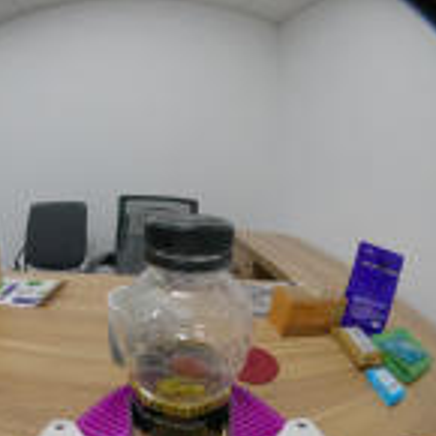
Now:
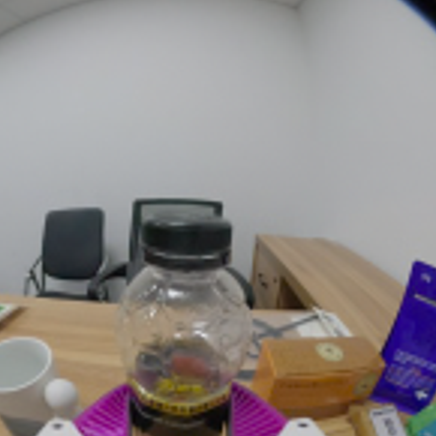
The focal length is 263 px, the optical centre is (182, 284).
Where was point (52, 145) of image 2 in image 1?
[37, 140]
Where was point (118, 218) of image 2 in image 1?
[100, 211]
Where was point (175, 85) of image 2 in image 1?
[158, 92]
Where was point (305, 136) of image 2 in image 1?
[268, 144]
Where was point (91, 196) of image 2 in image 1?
[75, 190]
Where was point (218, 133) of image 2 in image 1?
[192, 139]
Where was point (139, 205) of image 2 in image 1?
[124, 201]
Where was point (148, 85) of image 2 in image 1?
[133, 90]
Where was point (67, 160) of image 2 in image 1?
[51, 155]
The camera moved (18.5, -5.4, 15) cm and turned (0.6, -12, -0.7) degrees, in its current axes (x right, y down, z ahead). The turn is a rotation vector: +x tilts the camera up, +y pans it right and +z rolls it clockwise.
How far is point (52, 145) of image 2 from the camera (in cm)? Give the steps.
Match in image 1: (37, 140)
Lens distortion: too large to triangulate
Estimated depth ≈ 135.0 cm
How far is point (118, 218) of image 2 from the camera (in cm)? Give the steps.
Match in image 1: (100, 211)
Lens distortion: too large to triangulate
Estimated depth ≈ 152.8 cm
